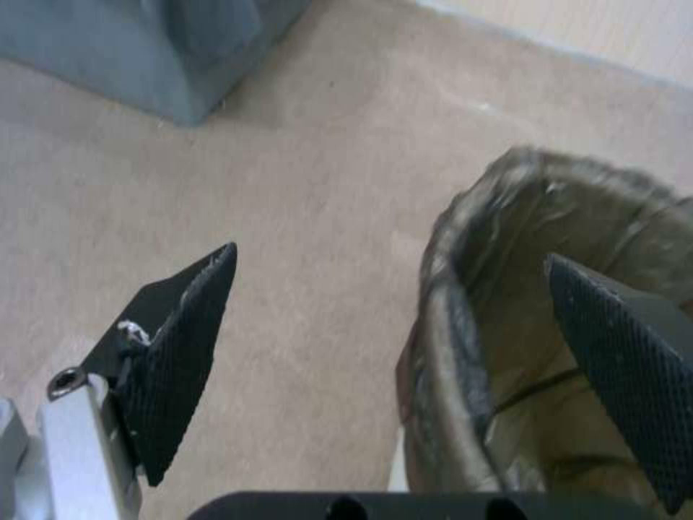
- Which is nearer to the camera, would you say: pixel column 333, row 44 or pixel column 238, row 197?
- pixel column 238, row 197
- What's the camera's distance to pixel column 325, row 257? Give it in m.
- 0.520 m
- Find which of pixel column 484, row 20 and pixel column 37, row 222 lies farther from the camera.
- pixel column 484, row 20
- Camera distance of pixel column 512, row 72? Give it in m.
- 0.937 m
